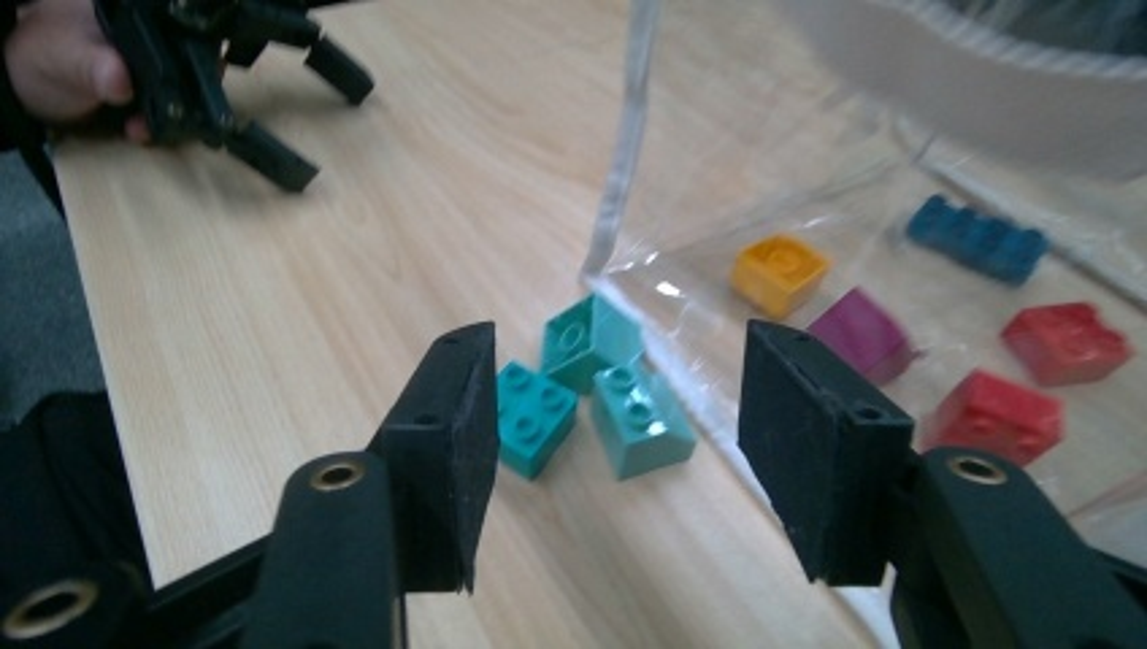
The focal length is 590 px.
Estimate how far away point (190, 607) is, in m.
0.059
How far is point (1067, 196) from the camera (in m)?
0.352
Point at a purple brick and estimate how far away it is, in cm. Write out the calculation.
Location: (867, 333)
Edge pixels: (832, 308), (901, 368)
Size in pixels = √((901 − 832)² + (368 − 308)²) = 91 px
Physical size ≈ 3.7 cm
Depth = focal length × physical size ÷ size in pixels = 590 × 3.7 ÷ 91 = 24.0 cm
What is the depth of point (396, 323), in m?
0.267
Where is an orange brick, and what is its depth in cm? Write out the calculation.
Location: (780, 274)
Edge pixels: (745, 248), (806, 294)
Size in pixels = √((806 − 745)² + (294 − 248)²) = 76 px
Physical size ≈ 3.5 cm
Depth = focal length × physical size ÷ size in pixels = 590 × 3.5 ÷ 76 = 27.2 cm
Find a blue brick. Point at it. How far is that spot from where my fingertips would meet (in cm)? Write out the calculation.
Where the fingertips would meet: at (619, 359), depth ≈ 11.2 cm
Blue brick: at (977, 239), depth ≈ 30.5 cm
Forward = object depth − fingertip depth = 30.5 − 11.2 = 19.3 cm
Right of the fingertips ≈ 20.3 cm
Down from the fingertips ≈ -5.1 cm
Distance = √(forward² + right² + down²) = √(19.3² + 20.3² + (-5.1)²) = 28.5 cm
